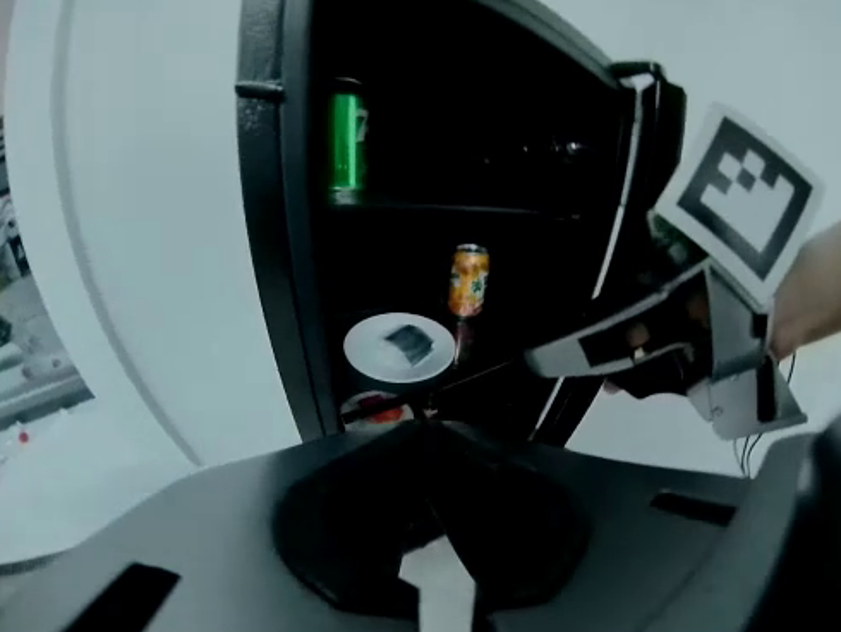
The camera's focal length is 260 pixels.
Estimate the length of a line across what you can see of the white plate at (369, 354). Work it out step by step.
Actual size ≈ 14.6 cm
Edges: (344, 347), (453, 347)
Size in the image = 453 - 344 = 109 px
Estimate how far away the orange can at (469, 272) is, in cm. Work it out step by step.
Actual size ≈ 12.0 cm
Edges: (462, 317), (474, 244)
Size in the image = √((474 - 462)² + (317 - 244)²) = 74 px
Distance = focal length × actual size / size in the image = 260 × 12.0 / 74 = 42.2 cm
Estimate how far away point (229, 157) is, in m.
0.316
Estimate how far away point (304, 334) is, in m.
0.148
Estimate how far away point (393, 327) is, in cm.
36.8
